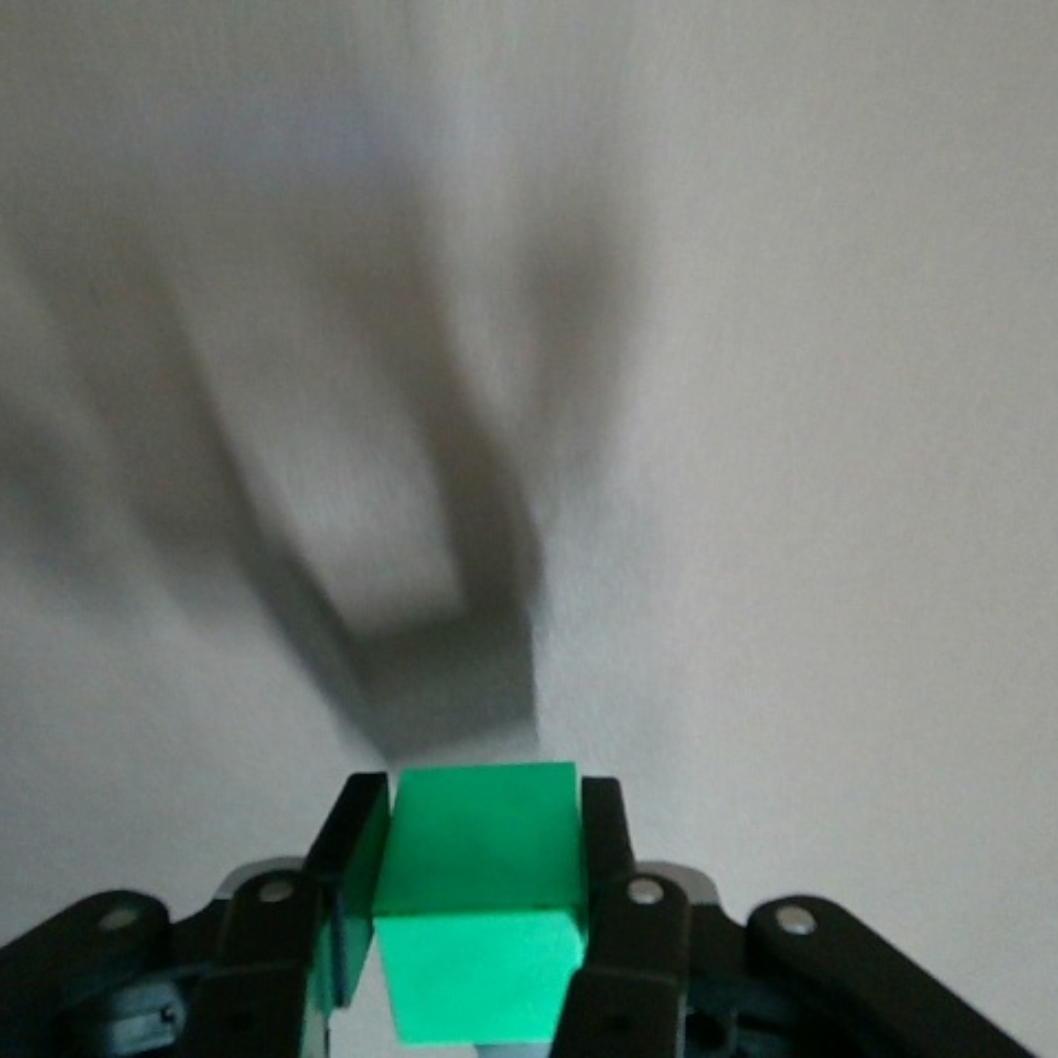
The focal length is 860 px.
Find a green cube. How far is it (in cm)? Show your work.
Pixel: (479, 898)
Edge pixels: (375, 909), (584, 901)
Apparent size = sqrt((584 - 375)^2 + (909 - 901)^2) = 209 px
True size ≈ 3.1 cm
Distance = focal length * true size / apparent size = 860 * 3.1 / 209 = 12.8 cm
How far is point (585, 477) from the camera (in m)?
0.165
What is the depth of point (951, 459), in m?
0.174
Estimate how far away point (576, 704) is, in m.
0.195
